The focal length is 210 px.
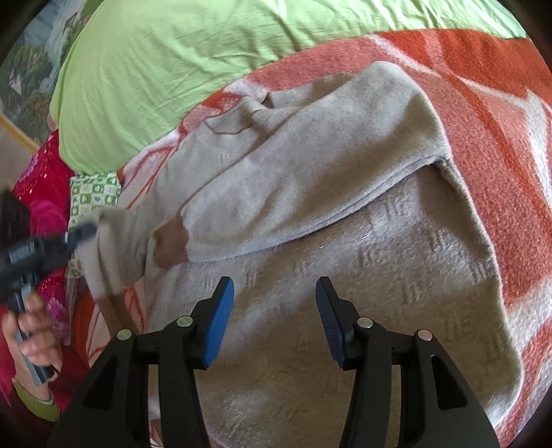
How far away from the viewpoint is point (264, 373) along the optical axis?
0.532ft

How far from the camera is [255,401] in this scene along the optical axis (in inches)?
5.61

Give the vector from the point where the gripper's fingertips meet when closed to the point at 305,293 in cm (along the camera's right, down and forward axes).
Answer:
(2.8, 2.4, 5.8)

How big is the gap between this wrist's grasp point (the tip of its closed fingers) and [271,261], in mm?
92

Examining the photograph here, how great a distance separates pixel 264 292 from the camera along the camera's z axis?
0.688 ft

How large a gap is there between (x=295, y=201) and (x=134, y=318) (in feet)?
1.296

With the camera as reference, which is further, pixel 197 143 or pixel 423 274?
pixel 197 143

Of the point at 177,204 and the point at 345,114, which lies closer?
the point at 345,114

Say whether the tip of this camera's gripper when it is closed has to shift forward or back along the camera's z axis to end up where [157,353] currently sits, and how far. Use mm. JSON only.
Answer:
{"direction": "back", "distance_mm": 66}

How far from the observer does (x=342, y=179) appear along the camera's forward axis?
19.6 cm

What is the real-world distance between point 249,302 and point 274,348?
0.059 metres

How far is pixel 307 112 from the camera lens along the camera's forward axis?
0.729 feet

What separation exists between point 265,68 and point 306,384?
1.334ft

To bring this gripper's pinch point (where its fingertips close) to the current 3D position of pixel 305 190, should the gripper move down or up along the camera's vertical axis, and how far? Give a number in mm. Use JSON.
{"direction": "up", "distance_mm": 75}

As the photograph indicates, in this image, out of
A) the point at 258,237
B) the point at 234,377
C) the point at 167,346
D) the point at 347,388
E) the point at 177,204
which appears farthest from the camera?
the point at 177,204

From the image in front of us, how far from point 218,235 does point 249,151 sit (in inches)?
4.76

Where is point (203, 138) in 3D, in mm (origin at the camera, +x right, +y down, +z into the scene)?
(-123, -157, 336)

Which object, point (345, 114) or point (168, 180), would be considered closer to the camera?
point (345, 114)

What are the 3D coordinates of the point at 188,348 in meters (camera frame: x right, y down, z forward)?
(-0.032, 0.045, 0.066)

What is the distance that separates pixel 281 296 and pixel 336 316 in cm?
12.2

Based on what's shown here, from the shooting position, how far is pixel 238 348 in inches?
7.62

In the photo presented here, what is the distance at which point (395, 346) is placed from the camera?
64 mm

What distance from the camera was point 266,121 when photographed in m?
0.255

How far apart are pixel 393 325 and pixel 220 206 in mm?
243

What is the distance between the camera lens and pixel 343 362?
6.4 cm

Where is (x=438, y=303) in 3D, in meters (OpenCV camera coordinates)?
(0.123, 0.056, 0.115)

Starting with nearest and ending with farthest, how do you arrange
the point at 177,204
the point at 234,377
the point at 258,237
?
1. the point at 234,377
2. the point at 258,237
3. the point at 177,204
